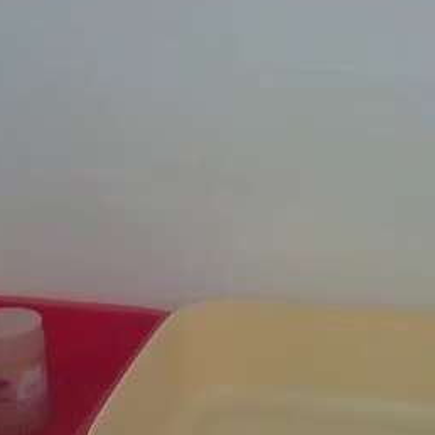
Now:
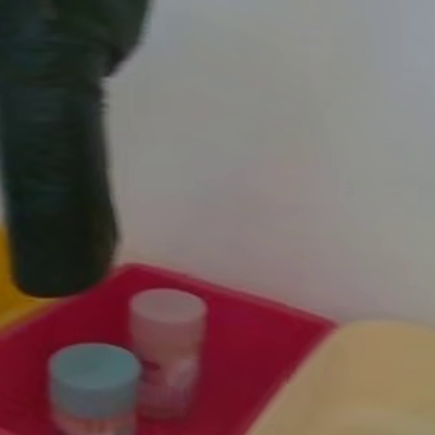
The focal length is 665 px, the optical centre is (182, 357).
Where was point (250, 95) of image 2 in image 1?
[47, 111]
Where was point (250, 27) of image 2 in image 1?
[34, 47]
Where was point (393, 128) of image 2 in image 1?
[184, 123]
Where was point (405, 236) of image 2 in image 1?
[216, 220]
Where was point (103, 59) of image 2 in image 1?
moved
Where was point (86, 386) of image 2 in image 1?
out of view
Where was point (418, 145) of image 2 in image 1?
[210, 134]
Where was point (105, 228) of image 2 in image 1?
moved
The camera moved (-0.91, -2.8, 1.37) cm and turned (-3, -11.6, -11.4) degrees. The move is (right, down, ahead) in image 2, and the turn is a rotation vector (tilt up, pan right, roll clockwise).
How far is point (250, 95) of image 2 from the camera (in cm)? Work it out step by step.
Match in image 1: (47, 111)
Lens distortion: small
Corrected for the turn = (47, 111) rotated by (3, 11.6, 11.4) degrees = (236, 65)
Shift in y = 65 - 95 = -30 px
Pixels from centre = 65 - 357 = -292 px
Depth = (focal length × move down - pixels from centre × move ahead) / shift = (665 × (-2.8) - (-292) × 1.37) / (-30) = (-1862 - (-400.04)) / (-30) = -1461.96 / (-30) = 48.7 cm
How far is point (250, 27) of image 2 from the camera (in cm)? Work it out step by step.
Match in image 1: (34, 47)
Lens distortion: small
Corrected for the turn = (34, 47) rotated by (3, 11.6, 11.4) degrees = (236, -2)
Shift in y = -2 - 27 = -29 px
Pixels from centre = -2 - 357 = -359 px
Depth = (focal length × move down - pixels from centre × move ahead) / shift = (665 × (-2.8) - (-359) × 1.37) / (-29) = (-1862 - (-491.83)) / (-29) = -1370.17 / (-29) = 47.2 cm
